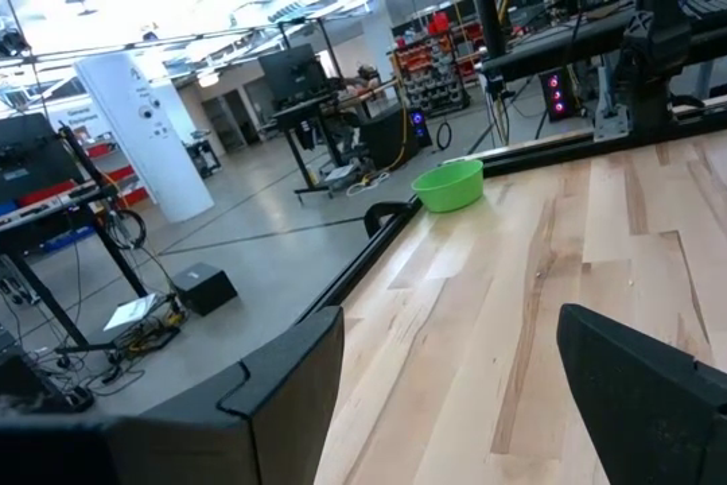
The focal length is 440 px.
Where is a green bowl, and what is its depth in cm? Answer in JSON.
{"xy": [448, 187], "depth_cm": 68.2}
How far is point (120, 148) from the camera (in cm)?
481.2
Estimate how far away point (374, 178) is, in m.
4.550
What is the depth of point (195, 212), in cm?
510.9
